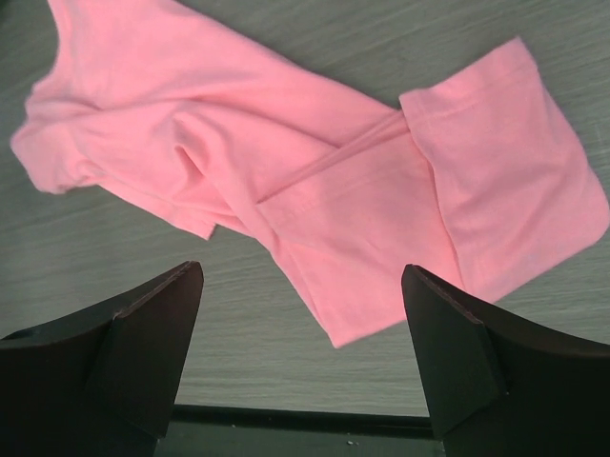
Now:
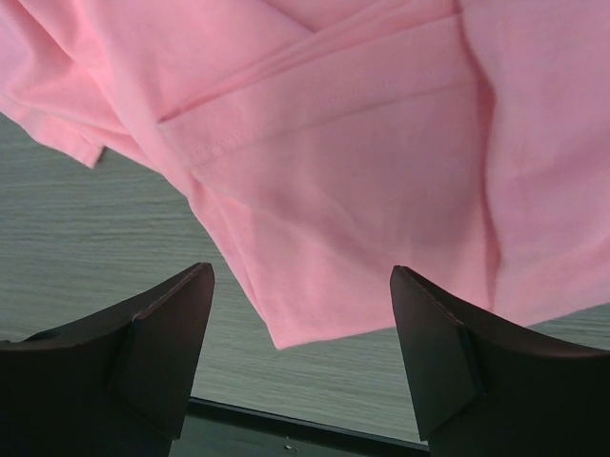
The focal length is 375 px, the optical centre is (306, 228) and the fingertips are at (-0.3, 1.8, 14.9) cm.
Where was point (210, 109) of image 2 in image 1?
[286, 193]
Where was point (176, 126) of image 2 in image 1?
[266, 204]
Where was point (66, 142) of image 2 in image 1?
[193, 225]
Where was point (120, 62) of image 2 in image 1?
[234, 174]
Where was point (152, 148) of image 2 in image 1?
[250, 220]
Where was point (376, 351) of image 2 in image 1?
[403, 343]
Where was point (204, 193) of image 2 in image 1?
[281, 245]
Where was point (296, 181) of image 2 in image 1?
[337, 228]
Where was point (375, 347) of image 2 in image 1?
[402, 340]
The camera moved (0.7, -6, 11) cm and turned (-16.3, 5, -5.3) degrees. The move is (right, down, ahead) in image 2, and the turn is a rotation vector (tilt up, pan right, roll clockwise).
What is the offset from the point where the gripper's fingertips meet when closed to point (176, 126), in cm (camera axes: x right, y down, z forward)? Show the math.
In image 1: (266, 204)
Lens distortion: small
Corrected for the turn = (266, 204) rotated by (16.3, -5, 5.3) degrees = (236, 85)
Shift in x = 236 - 176 = 60 px
Pixels from centre = 236 - 306 = -70 px
Depth = (focal length * move right - pixels from centre * move ahead) / shift = (375 * 0.7 - (-70) * 11) / 60 = (262.5 - (-770)) / 60 = 1032.5 / 60 = 17.2 cm
Right of the camera = (x - centre x) * depth / focal length = (176 - 306) * 17.2 / 375 = -6.0 cm
Down from the camera = (y - centre y) * depth / focal length = (126 - 228) * 17.2 / 375 = -4.7 cm
From the fingertips = (right, down, depth) - fingertips = (-6.0, -4.7, 17.2) - (-0.3, 1.8, 14.9) = (-5.7, -6.5, 2.3) cm
If I closed now, would that point be between the fingertips? no
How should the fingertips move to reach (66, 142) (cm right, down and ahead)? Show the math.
In image 1: (193, 225)
Lens distortion: small
Corrected for the turn = (193, 225) rotated by (16.3, -5, 5.3) degrees = (155, 100)
Shift in x = 155 - 66 = 89 px
Pixels from centre = 155 - 306 = -151 px
Depth = (focal length * move right - pixels from centre * move ahead) / shift = (375 * 0.7 - (-151) * 11) / 89 = (262.5 - (-1661)) / 89 = 1923.5 / 89 = 21.6 cm
Right of the camera: about -14.0 cm
Down from the camera: about -5.0 cm
From the fingertips = (right, down, depth) - fingertips = (-14.0, -5.0, 21.6) - (-0.3, 1.8, 14.9) = (-13.7, -6.8, 6.7) cm
If I closed now, would that point be between the fingertips? no
